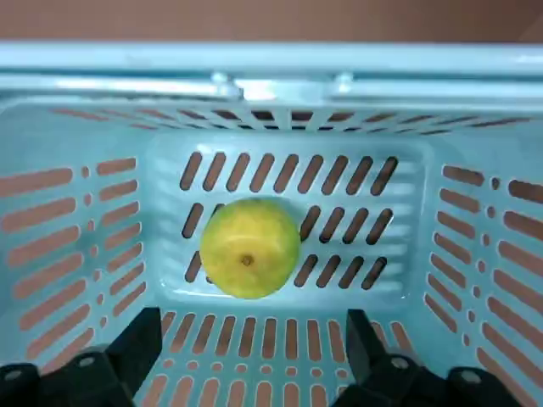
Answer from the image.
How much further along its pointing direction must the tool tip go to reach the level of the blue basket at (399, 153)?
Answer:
14.4 cm
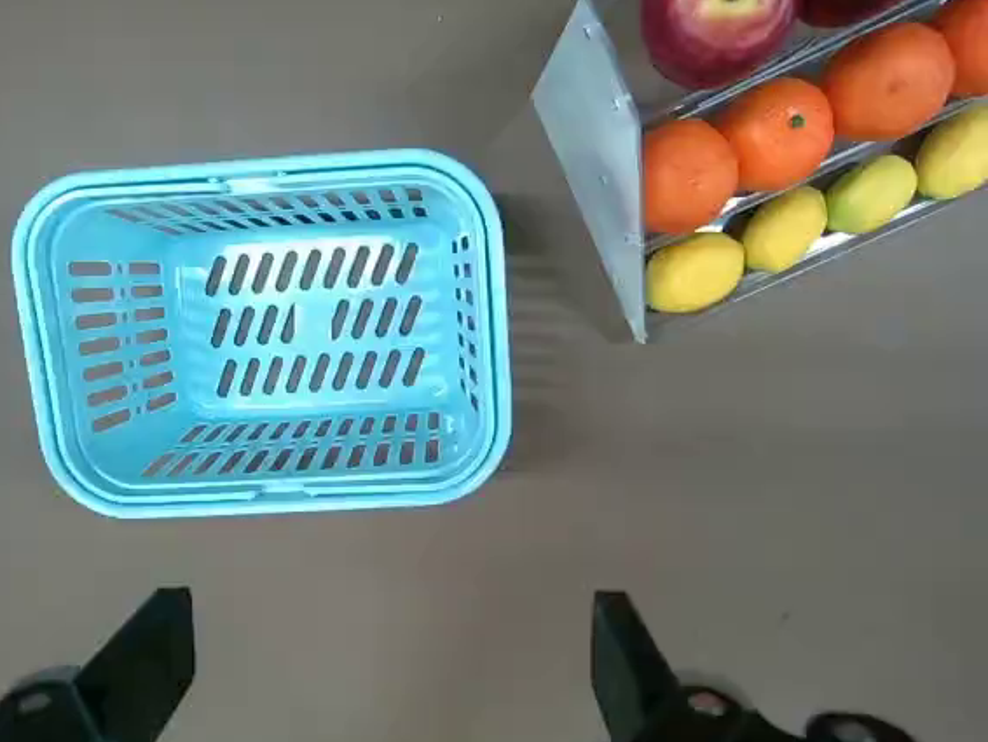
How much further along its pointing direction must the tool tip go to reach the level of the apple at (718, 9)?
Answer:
21.2 cm
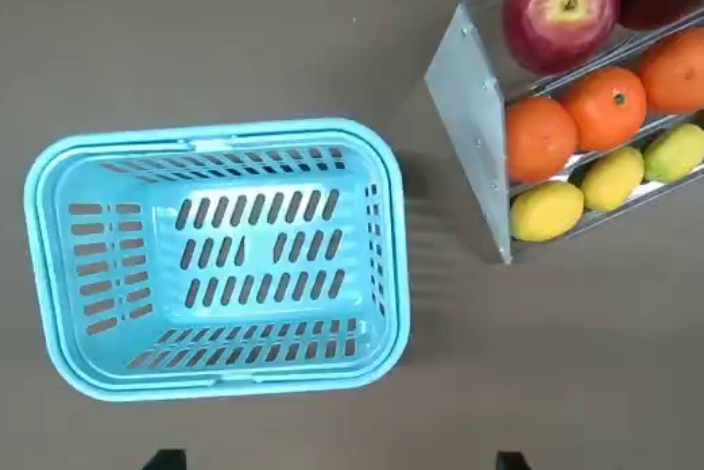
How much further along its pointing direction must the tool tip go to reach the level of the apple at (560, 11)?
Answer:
22.6 cm
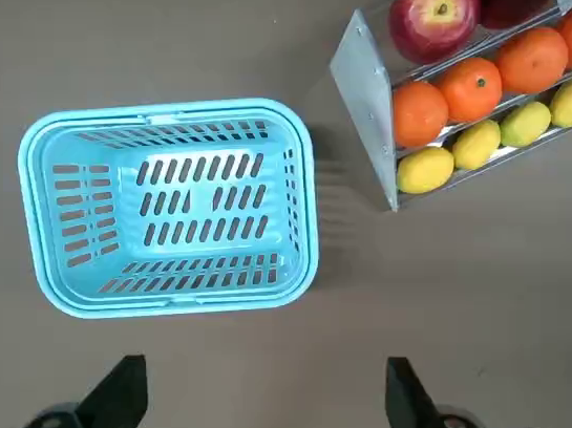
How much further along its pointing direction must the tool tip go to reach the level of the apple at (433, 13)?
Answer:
22.6 cm
